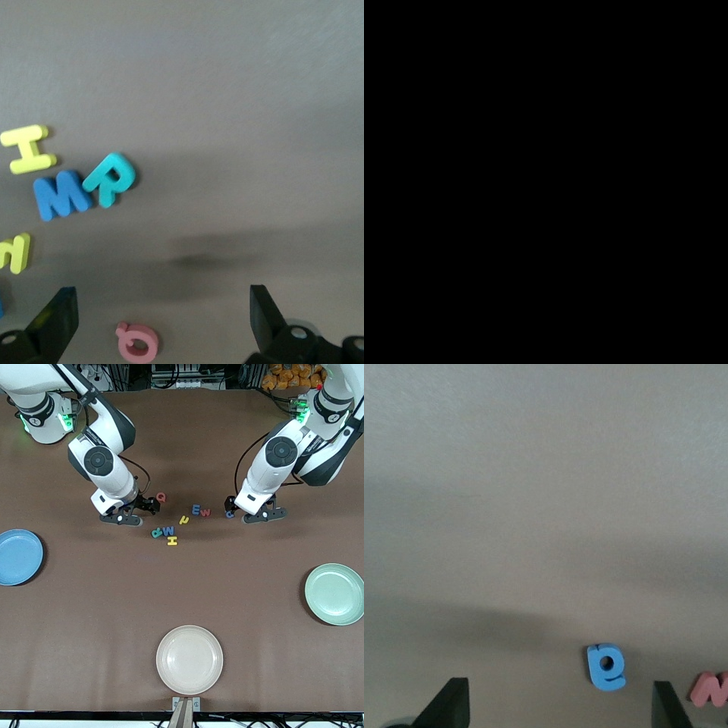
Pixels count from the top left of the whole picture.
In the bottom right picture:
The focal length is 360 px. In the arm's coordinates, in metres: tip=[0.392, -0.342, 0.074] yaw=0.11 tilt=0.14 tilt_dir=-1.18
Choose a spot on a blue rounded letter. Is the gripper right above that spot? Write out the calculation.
Blue rounded letter: pixel (606, 666)
Going straight down, the gripper lands at: (563, 630)
Error right in the picture: about 0.029 m
Error up in the picture: about -0.027 m
Picture right, in the arm's axes = (cos(yaw), sin(yaw)) = (cos(0.11), sin(0.11)) = (0.994, 0.110)
Picture up, in the arm's axes = (-sin(yaw), cos(yaw)) = (-0.110, 0.994)
Move = error right * picture right + error up * picture up = 0.029 * (0.994, 0.110) + (-0.027) * (-0.110, 0.994) = (0.032, -0.024) m
New position = tip + move = (0.392, -0.342) + (0.032, -0.024) = (0.424, -0.366) m
Length of the move = sqrt(0.032^2 + (-0.024)^2) = 0.040 m
Lined up (within 0.02 m)? 0.040 >= 0.02, so no
